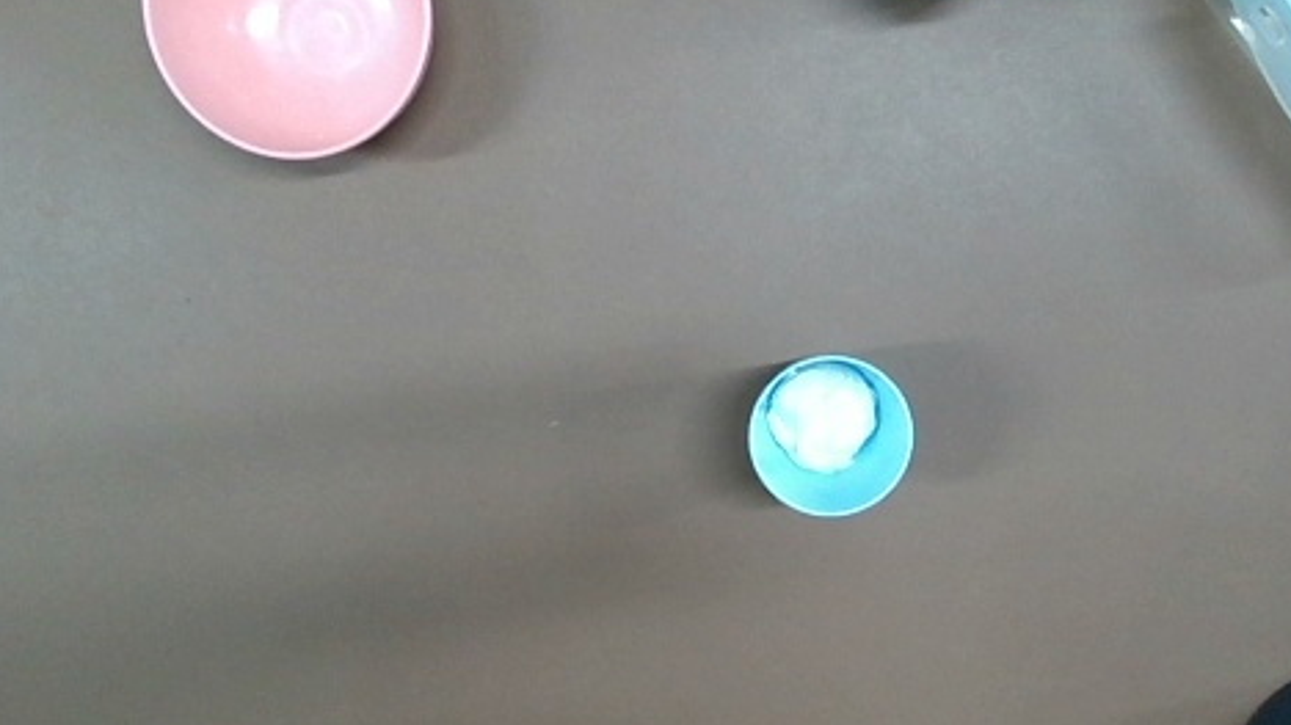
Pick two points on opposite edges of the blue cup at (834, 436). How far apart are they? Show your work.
Physical size ≈ 8.5 cm
Opposite edges: (748, 436), (911, 436)
Apparent size = 911 - 748 = 163 px
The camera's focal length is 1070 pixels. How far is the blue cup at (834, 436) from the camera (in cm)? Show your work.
Depth = focal length × physical size / apparent size = 1070 × 8.5 / 163 = 55.8 cm
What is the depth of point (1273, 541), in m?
0.589
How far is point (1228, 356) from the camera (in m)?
0.572
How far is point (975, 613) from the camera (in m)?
0.599
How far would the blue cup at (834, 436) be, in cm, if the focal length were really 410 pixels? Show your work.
Depth = focal length × physical size / apparent size = 410 × 8.5 / 163 = 21.4 cm
